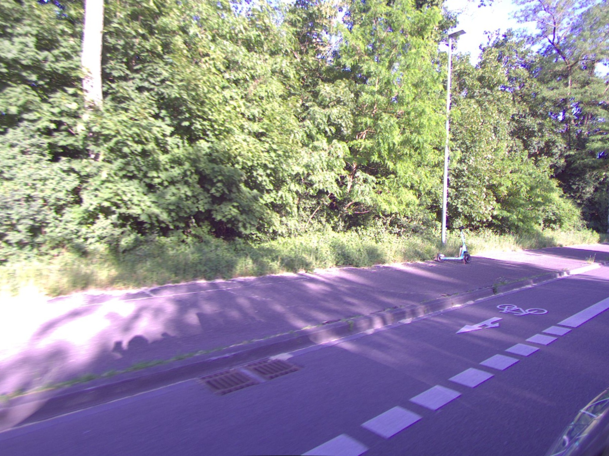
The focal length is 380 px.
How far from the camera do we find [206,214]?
10.4 metres

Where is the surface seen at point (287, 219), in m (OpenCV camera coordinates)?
(-0.55, -0.27, 12.00)

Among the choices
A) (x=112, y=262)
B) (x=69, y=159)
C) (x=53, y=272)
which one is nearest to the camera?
(x=53, y=272)

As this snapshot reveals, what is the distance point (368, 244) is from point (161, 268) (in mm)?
7127

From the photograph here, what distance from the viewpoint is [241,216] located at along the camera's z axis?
892 centimetres

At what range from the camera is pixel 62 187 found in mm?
7841

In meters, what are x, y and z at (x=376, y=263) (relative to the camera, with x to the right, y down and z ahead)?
(2.14, 1.03, 11.42)

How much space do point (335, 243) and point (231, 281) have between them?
4.28m

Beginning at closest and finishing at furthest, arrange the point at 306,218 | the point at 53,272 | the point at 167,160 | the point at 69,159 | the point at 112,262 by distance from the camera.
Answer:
1. the point at 53,272
2. the point at 112,262
3. the point at 167,160
4. the point at 69,159
5. the point at 306,218

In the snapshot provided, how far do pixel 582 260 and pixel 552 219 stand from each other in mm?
14546

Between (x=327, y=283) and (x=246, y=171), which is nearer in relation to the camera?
(x=327, y=283)

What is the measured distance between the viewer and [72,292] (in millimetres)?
6077

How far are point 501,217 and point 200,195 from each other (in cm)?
2035

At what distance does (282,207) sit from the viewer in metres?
11.4

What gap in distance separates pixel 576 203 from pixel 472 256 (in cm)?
2192

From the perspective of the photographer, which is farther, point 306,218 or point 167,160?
point 306,218

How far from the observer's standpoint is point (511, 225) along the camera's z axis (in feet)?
72.6

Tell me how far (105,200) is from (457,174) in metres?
16.6

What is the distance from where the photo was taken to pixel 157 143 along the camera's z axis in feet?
27.5

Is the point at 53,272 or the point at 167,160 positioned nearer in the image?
the point at 53,272

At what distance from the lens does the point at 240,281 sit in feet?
25.4

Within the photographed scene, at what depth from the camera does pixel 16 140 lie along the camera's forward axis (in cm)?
774

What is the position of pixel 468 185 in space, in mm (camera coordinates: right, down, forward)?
(7779, -1942, 18315)
